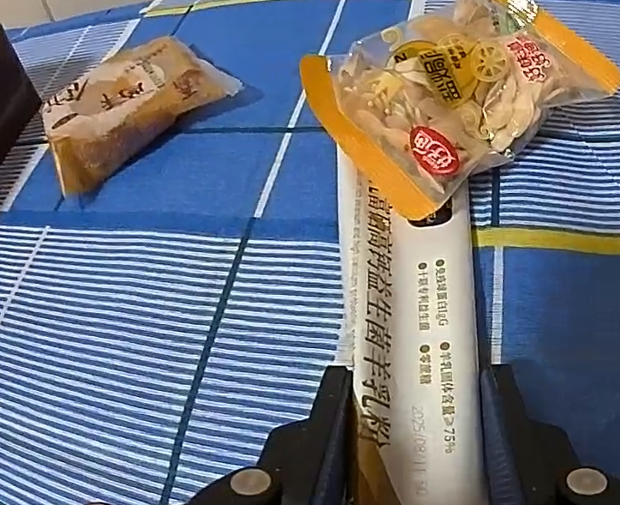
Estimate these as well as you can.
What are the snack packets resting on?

A blue and white patterned cloth

From this vantage point, how far off is pixel (162, 191) (mm)? Use a full sentence.

The depth of pixel (162, 191) is 193 millimetres.

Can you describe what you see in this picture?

Your two dark gripper fingers are on either side of a long white sachet on a blue and white patterned cloth, with a clear snack packet with orange ends and a brownish wrapped snack further back.

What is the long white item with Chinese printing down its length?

It is a stick-shaped sachet, labelled as goat milk powder.

Which object has the greater depth, the brown snack packet located at (128, 113) or pixel (475, 177)? Use a full sentence.

Of the brown snack packet located at (128, 113) and pixel (475, 177), the more distant from the viewpoint is the brown snack packet located at (128, 113).

